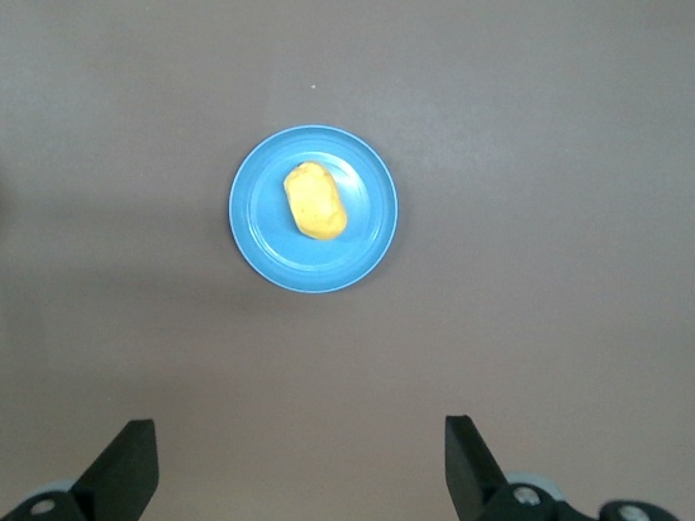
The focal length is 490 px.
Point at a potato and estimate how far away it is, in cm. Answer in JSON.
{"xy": [318, 208], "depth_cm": 54.4}
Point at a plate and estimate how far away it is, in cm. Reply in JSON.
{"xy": [300, 263], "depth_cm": 59.8}
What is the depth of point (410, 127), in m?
0.579
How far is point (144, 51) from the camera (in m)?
0.565
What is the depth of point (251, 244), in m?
0.587
